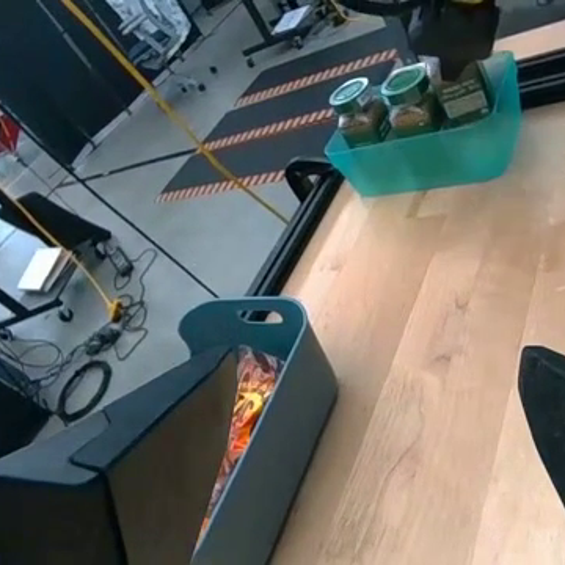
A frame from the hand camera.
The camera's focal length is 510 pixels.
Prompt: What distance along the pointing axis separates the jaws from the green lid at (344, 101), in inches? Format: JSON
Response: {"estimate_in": 17}

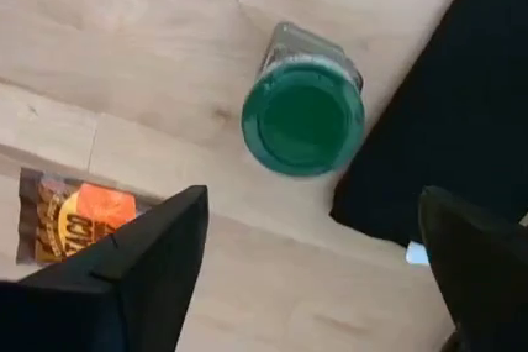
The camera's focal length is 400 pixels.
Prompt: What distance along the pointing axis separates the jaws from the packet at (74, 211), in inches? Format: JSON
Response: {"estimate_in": 6}

